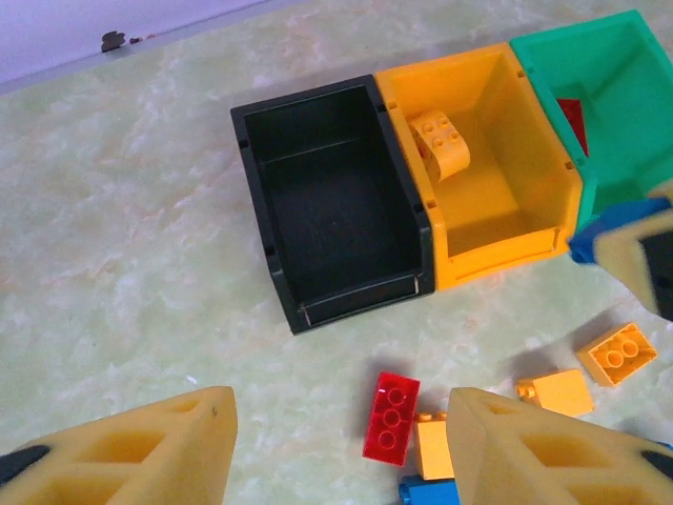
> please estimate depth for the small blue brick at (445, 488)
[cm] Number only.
29.3
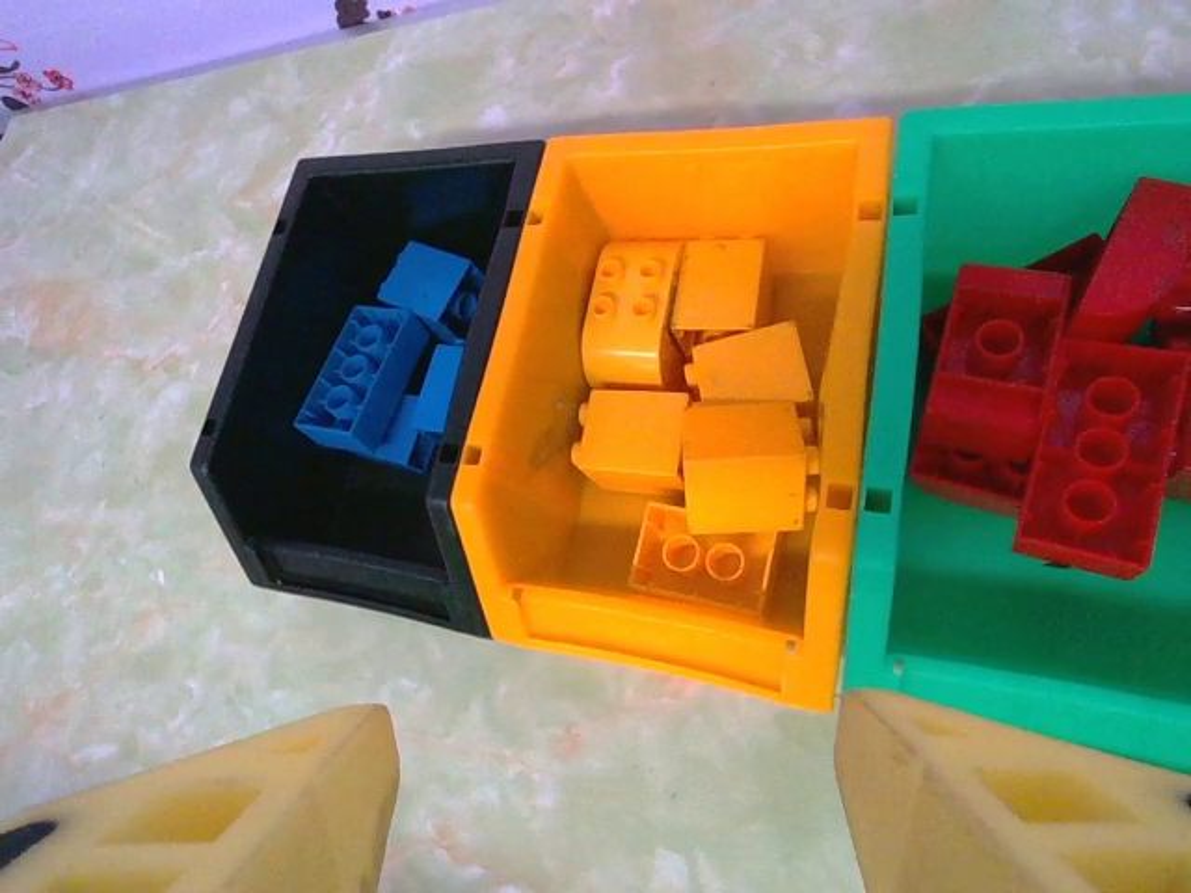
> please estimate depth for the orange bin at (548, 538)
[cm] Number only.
27.5
